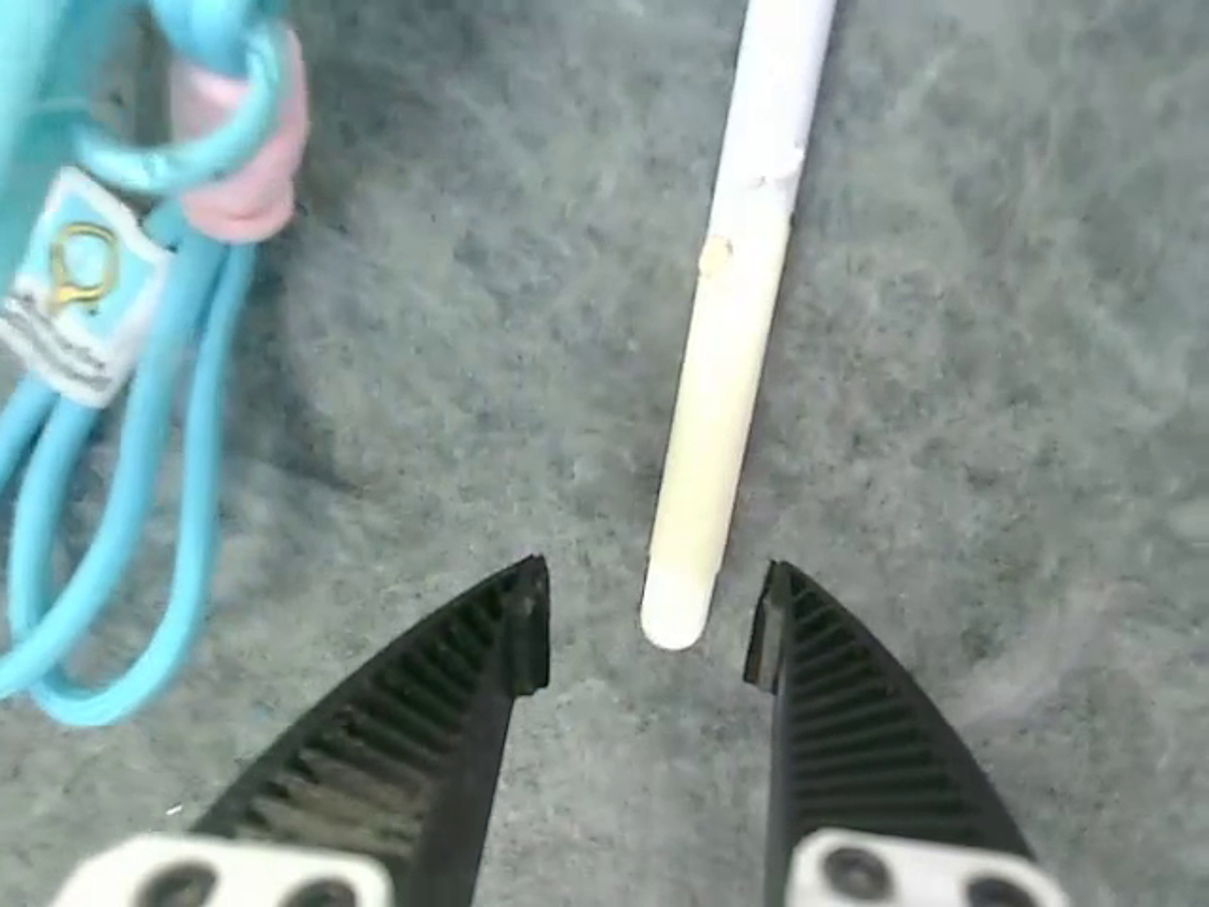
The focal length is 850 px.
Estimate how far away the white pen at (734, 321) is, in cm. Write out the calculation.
True span ≈ 1.2 cm
Edge pixels: (692, 314), (770, 328)
Span in pixels = sqrt((770 - 692)^2 + (328 - 314)^2) = 79 px
Distance = focal length * true span / span in pixels = 850 * 1.2 / 79 = 12.9 cm
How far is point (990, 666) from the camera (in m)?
0.152
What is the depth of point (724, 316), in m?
0.132
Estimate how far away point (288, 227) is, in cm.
13.3
